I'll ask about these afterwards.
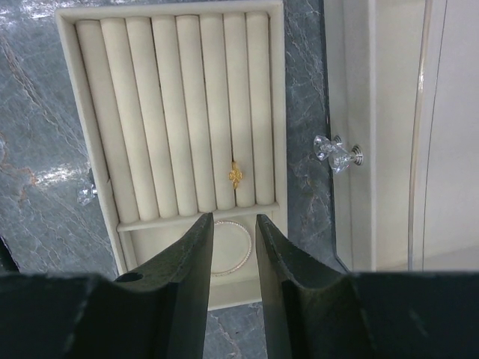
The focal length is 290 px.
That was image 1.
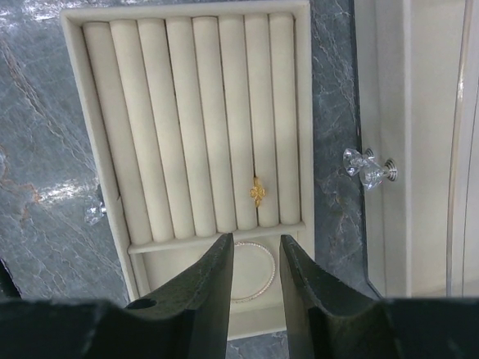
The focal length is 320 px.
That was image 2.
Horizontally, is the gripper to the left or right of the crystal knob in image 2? Left.
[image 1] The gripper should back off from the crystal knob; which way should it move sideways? Left.
